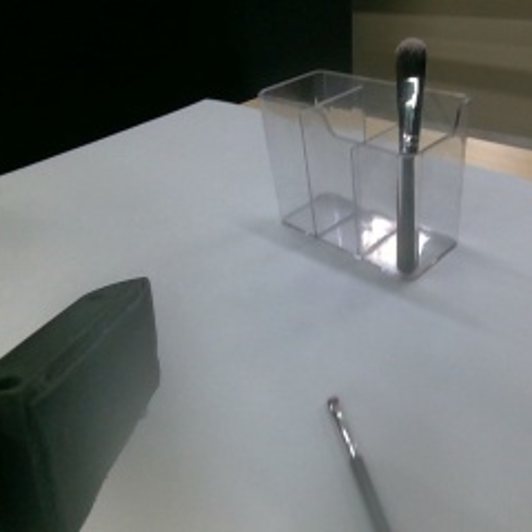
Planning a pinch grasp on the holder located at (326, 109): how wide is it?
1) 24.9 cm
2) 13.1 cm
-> 2) 13.1 cm
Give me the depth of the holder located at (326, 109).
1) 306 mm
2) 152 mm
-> 1) 306 mm
